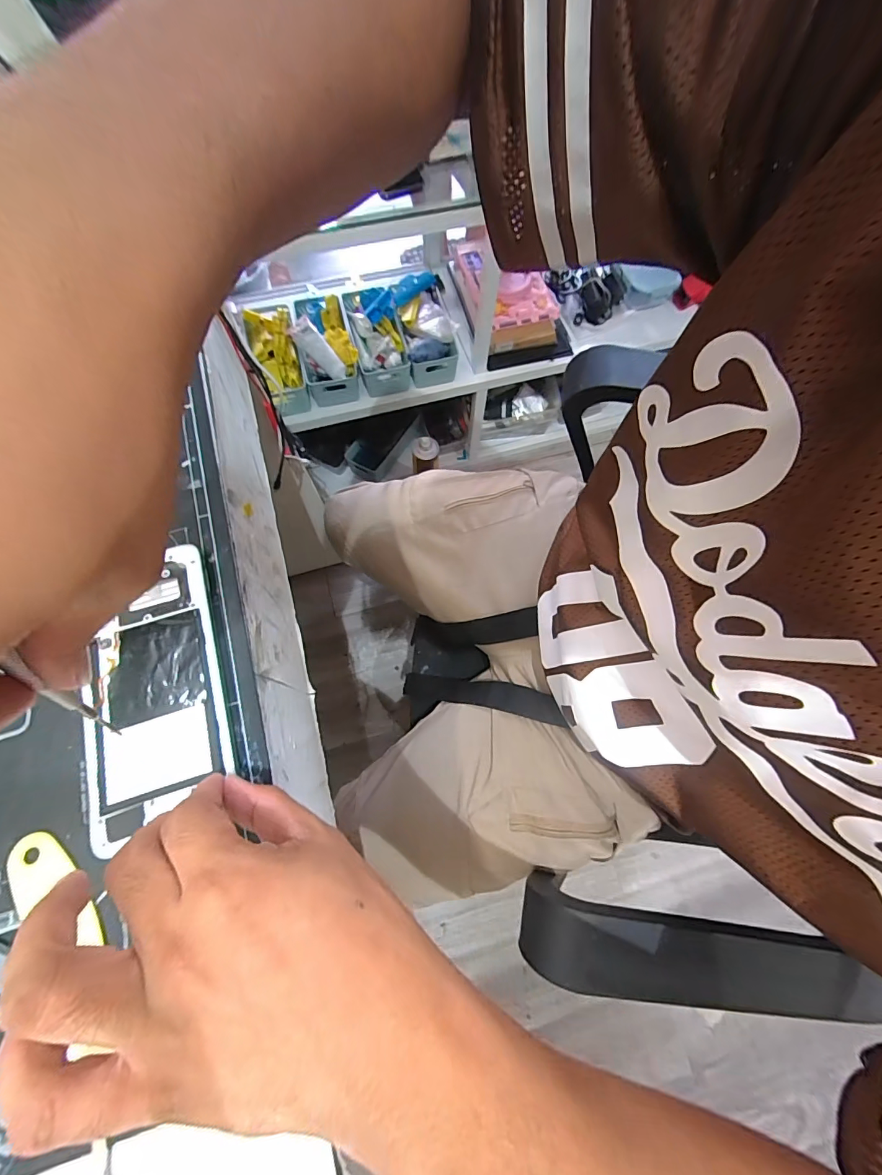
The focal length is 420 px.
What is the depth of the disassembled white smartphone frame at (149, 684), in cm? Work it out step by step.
Opposite edges: (190, 544), (102, 860)
True size ≈ 19.1 cm
Size in pixels = √((190 - 102)² + (860 - 544)²) = 328 px
Depth = focal length × true size / size in pixels = 420 × 19.1 / 328 = 24.5 cm
